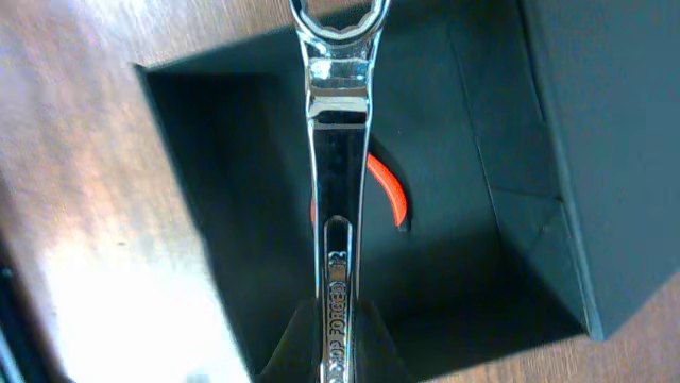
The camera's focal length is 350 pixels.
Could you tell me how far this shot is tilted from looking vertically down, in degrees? 7
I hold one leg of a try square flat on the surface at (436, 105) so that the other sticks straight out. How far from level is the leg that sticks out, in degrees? 90
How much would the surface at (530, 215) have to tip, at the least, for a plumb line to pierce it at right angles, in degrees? 86
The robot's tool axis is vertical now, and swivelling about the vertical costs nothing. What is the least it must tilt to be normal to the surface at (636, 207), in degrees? 27
